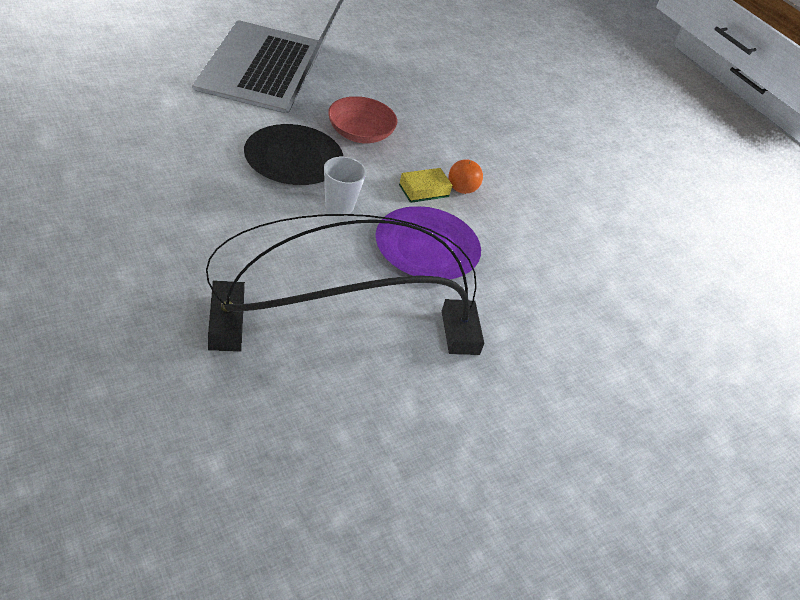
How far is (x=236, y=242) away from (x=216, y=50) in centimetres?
68.6

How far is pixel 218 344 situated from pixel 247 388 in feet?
0.31

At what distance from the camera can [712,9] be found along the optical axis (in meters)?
2.13

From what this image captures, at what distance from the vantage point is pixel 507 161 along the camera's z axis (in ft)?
6.24

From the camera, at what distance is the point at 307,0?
7.463 feet

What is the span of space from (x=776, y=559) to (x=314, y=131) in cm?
126.0

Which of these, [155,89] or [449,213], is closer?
[449,213]

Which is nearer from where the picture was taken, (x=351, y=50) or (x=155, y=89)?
(x=155, y=89)

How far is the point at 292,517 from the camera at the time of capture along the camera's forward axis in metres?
1.18

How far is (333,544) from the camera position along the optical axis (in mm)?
1164

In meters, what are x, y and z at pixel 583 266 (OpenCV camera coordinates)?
(0.389, -0.071, 1.689)

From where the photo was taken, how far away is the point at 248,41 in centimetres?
204.6

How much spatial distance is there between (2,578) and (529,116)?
156.9 centimetres

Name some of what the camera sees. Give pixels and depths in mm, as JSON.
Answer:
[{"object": "sponge", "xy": [425, 185], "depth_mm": 1727}, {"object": "laptop", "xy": [261, 65], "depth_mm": 1978}]

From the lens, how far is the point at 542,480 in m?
1.30

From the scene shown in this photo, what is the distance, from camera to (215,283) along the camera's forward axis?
1.42 meters

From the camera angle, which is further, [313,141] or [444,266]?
[313,141]

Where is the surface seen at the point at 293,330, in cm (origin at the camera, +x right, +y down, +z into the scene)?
(-19.1, 5.5, 142.9)
